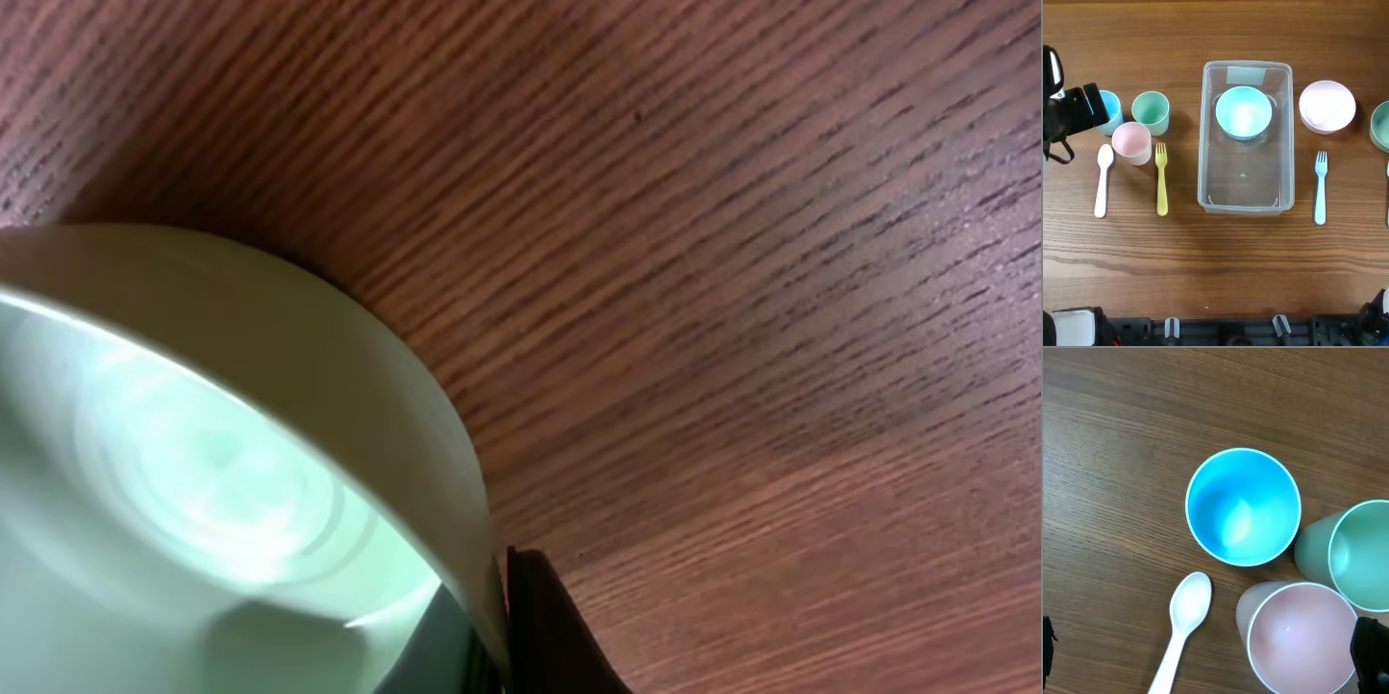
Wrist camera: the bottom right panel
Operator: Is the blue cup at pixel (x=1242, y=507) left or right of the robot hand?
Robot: right
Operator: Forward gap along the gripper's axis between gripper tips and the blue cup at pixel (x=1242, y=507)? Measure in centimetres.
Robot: 19.1 cm
